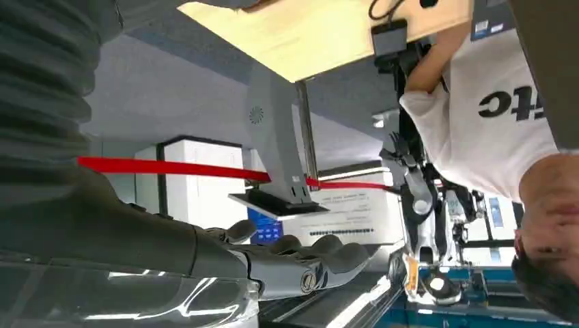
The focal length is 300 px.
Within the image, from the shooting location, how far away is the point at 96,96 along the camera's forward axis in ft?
7.363

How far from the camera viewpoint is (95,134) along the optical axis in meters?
3.085

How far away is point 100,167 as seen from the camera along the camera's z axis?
0.878 meters

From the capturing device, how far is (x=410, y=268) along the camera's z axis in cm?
191.8

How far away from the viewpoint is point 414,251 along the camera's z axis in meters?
1.719

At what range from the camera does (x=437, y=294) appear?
1.821 meters

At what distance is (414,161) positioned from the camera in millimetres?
1773

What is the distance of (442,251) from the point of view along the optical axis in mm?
1736
